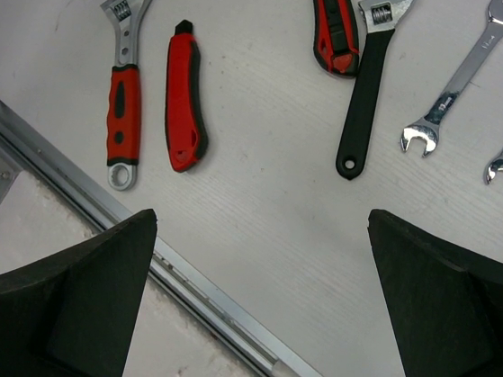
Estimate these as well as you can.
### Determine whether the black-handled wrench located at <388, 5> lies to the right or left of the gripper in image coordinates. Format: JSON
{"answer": "right"}

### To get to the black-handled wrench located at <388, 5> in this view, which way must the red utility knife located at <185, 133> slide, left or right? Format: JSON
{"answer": "right"}

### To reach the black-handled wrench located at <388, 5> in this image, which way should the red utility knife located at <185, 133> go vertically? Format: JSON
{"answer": "up"}

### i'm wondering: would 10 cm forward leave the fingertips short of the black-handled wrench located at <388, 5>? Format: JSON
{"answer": true}

